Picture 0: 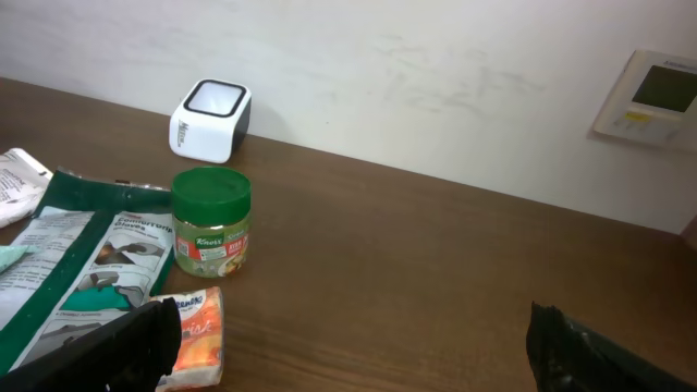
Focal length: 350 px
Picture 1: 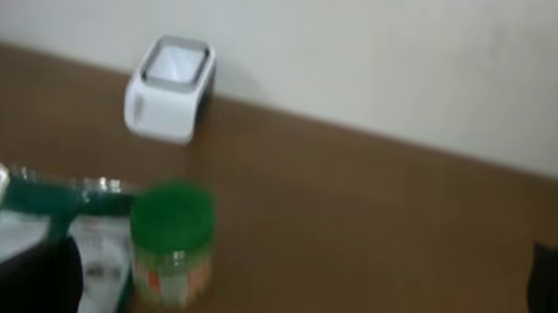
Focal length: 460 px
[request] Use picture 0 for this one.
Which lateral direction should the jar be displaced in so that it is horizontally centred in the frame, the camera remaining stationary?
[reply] Right
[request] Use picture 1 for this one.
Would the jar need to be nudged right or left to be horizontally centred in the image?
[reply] Right
